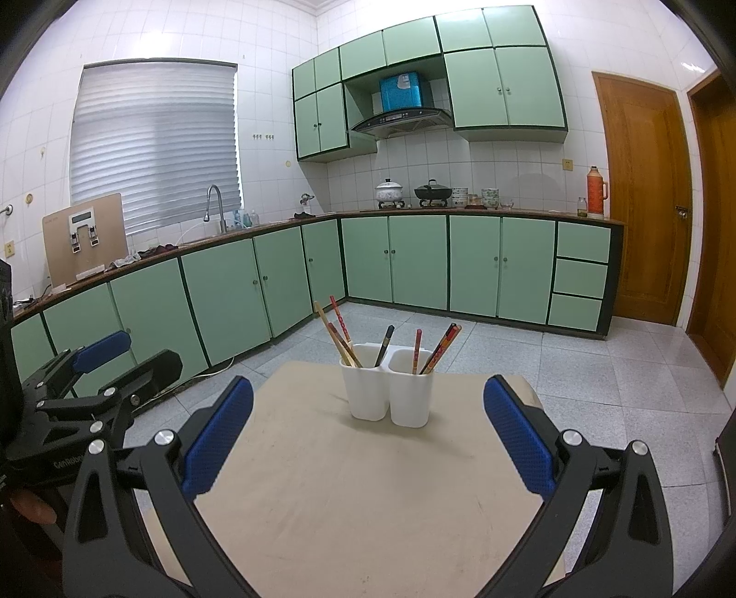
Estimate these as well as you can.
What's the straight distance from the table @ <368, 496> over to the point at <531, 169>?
Approximately 2.31 m.
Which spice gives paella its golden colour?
Saffron
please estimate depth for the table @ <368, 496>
I'd say 0.32 m.
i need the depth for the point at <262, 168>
It's roughly 2.15 m from the lens.
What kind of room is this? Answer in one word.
Kitchen
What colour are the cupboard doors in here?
The cupboard doors are light green.
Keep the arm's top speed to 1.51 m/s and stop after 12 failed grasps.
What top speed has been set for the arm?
1.51 m/s
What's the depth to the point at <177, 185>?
Looks like 1.56 m.
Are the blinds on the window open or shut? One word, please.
Shut
